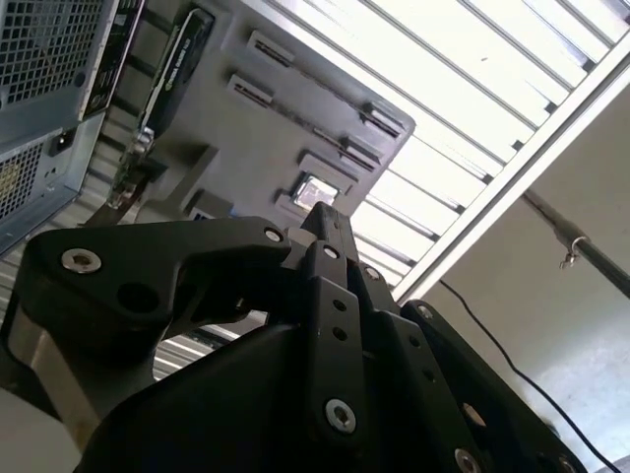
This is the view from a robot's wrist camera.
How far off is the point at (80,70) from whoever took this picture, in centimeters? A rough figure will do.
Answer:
about 26 cm
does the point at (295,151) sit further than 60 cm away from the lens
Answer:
no
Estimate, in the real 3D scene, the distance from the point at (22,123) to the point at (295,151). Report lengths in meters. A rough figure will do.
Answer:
about 0.20 m
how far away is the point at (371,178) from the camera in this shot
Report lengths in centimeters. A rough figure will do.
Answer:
about 37 cm
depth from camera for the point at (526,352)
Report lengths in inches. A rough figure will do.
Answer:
about 59 in
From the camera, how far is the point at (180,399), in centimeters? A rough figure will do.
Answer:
about 6 cm
